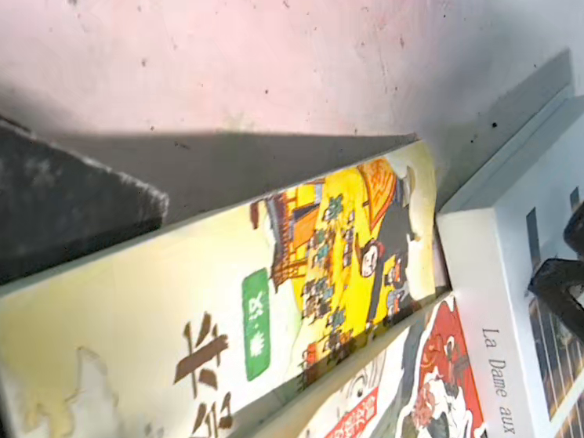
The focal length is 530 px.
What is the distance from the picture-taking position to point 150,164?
16.4 cm

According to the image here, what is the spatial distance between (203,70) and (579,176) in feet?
0.734

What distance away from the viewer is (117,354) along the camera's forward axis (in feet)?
0.348

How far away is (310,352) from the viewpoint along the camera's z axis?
17.4cm

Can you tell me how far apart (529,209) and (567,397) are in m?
0.109

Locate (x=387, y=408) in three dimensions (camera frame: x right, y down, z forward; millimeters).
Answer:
(36, 71, 216)

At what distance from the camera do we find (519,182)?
0.913 ft

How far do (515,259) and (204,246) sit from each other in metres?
0.184

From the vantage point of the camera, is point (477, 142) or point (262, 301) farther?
point (477, 142)

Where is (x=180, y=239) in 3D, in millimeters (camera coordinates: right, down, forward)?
(-27, 5, 124)

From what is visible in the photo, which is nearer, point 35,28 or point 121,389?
point 121,389

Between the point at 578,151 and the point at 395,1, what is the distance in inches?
5.07

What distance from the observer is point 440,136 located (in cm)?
29.0

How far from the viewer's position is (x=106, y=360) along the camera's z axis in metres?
0.104

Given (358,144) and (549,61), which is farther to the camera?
(549,61)

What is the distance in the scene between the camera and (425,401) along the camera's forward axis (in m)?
0.245

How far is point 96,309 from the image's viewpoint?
0.103 m

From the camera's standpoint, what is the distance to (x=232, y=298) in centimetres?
13.9

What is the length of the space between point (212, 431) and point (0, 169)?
80mm

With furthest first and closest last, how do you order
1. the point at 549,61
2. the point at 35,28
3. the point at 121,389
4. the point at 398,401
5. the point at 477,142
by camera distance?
the point at 549,61 > the point at 477,142 > the point at 398,401 > the point at 35,28 > the point at 121,389

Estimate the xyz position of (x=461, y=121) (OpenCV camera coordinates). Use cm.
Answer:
(7.6, -3.9, 30.5)

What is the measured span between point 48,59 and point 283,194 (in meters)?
0.074

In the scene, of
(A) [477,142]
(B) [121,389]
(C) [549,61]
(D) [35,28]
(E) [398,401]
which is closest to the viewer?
(B) [121,389]
